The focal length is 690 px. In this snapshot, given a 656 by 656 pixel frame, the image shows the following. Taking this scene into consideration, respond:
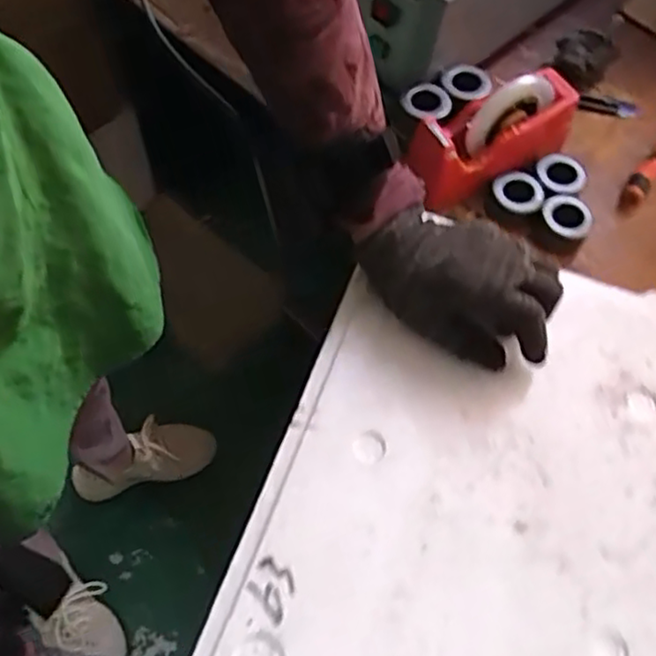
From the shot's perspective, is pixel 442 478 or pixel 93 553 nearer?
pixel 442 478

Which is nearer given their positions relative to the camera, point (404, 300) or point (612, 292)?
point (404, 300)

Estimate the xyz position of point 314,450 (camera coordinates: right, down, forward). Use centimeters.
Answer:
(-0.8, 7.6, 42.6)

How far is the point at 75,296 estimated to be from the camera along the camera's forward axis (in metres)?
0.745

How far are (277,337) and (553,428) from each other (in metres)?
1.015

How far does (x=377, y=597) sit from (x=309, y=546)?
0.047m

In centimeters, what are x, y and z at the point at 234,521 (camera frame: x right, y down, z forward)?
(-17.7, 36.5, 130.1)

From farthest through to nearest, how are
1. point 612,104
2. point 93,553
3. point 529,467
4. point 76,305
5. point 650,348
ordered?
point 93,553
point 612,104
point 76,305
point 650,348
point 529,467

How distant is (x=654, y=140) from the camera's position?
2.911ft

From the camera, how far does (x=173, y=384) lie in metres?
1.430

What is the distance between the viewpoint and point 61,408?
2.650 ft

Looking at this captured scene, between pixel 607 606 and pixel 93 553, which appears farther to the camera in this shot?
pixel 93 553

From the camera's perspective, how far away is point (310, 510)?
407 mm

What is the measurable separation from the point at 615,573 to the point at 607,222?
0.523 metres

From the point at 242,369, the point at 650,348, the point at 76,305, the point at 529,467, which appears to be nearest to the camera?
the point at 529,467

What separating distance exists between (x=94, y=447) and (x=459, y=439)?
82.1 cm

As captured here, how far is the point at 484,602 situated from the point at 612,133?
2.334 feet

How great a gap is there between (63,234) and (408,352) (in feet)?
1.249

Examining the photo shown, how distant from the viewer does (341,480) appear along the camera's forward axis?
1.373 feet

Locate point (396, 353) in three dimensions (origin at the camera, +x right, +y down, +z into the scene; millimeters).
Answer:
(46, 17, 466)

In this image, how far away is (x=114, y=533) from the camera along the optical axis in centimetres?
122.5

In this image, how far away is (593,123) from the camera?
35.52 inches

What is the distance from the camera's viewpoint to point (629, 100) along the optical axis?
92.9cm
